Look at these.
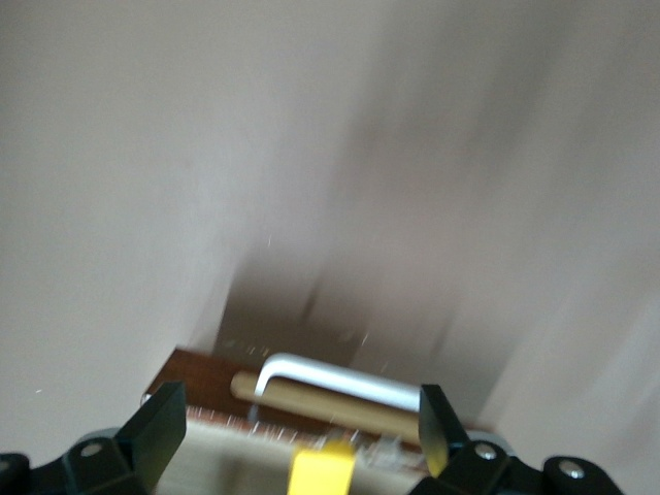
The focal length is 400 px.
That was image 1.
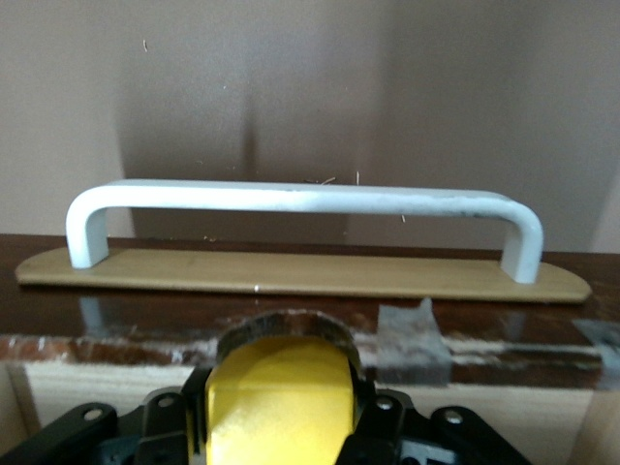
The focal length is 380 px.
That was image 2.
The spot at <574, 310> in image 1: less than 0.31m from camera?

No.

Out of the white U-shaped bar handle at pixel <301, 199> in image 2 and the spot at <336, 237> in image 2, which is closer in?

white U-shaped bar handle at pixel <301, 199> in image 2

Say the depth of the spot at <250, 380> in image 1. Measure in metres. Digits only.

0.336

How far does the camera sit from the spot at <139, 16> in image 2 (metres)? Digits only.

0.239

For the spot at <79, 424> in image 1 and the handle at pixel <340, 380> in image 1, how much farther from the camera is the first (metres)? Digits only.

0.192

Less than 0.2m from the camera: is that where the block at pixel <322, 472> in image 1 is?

No.

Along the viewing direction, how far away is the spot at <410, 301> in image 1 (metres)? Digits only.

0.478

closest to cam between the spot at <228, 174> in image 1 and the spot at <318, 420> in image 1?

spot at <318, 420> in image 1

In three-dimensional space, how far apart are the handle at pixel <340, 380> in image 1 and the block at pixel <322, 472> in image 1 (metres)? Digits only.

0.080

